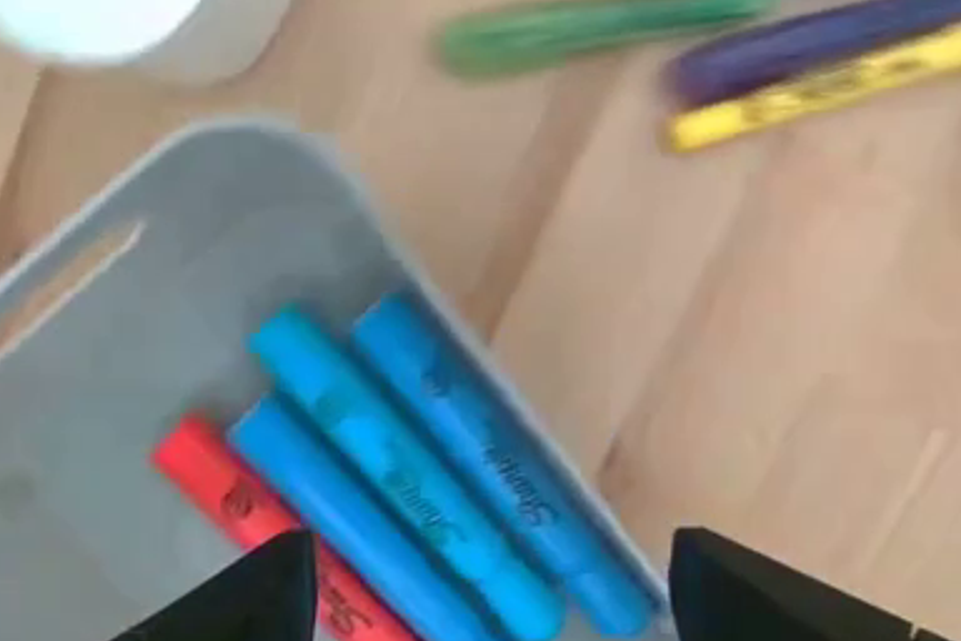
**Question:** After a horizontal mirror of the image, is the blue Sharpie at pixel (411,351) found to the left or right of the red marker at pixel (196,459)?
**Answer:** left

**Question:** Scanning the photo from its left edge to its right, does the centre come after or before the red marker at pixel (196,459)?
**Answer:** after

